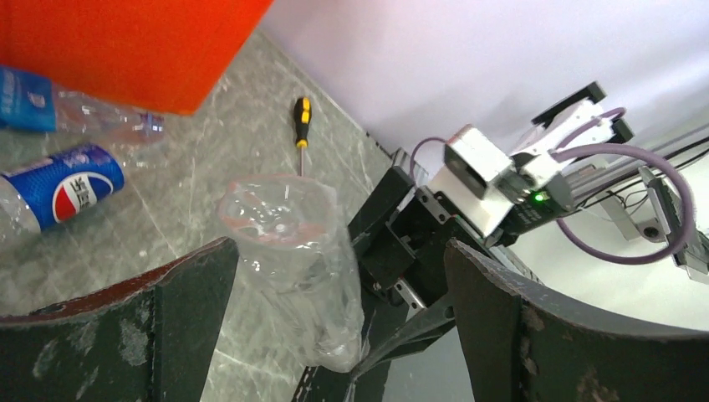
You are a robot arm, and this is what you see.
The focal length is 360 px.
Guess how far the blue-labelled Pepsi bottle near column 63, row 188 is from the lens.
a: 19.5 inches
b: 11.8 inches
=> b
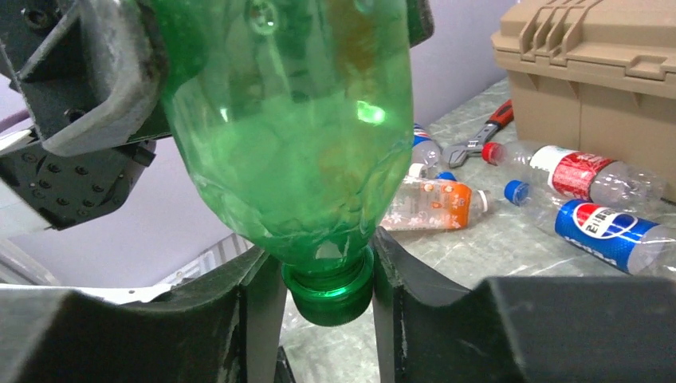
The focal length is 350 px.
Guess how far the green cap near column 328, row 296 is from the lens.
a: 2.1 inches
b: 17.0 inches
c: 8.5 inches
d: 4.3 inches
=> d
